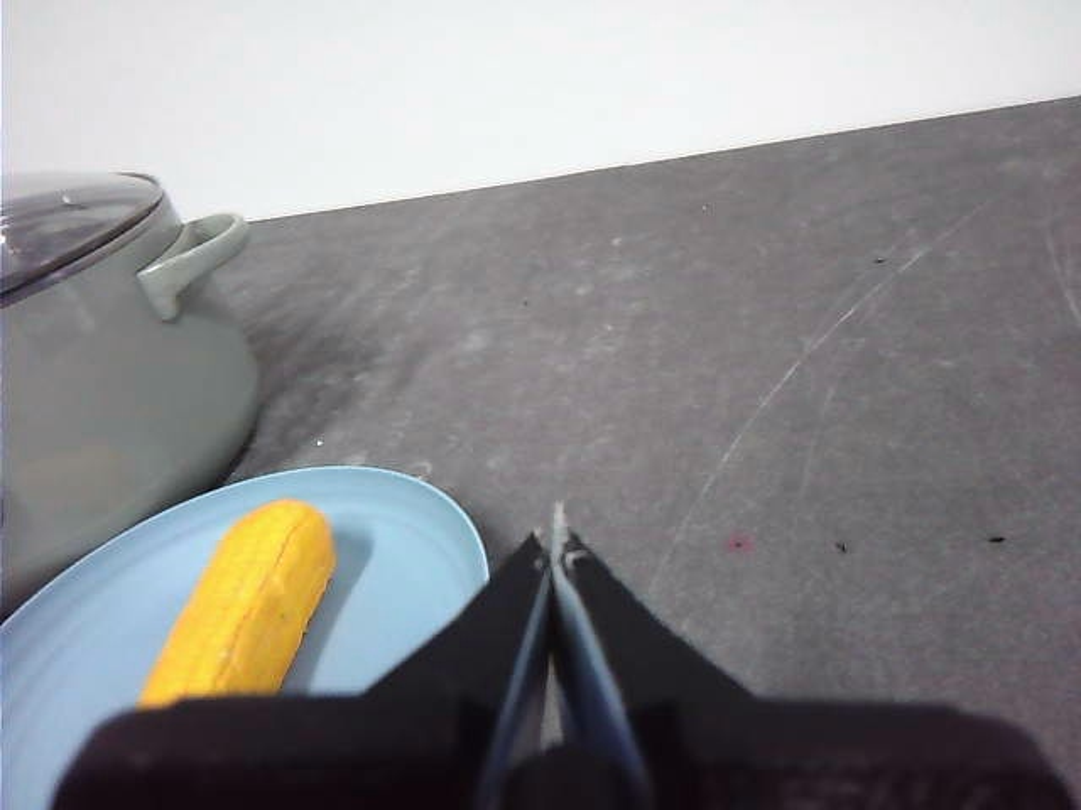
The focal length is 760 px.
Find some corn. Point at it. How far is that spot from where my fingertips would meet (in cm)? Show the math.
Where the fingertips would meet: at (553, 548), depth ≈ 13.4 cm
Corn: at (247, 601), depth ≈ 26.2 cm
Forward = object depth − fingertip depth = 26.2 − 13.4 = 12.8 cm
Right of the fingertips ≈ -10.5 cm
Down from the fingertips ≈ 4.3 cm
Straight-line distance = √(forward² + right² + down²) = √(12.8² + (-10.5)² + 4.3²) = 17.1 cm
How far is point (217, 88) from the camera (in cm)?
75.8
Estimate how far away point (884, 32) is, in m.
0.640
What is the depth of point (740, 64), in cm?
67.2
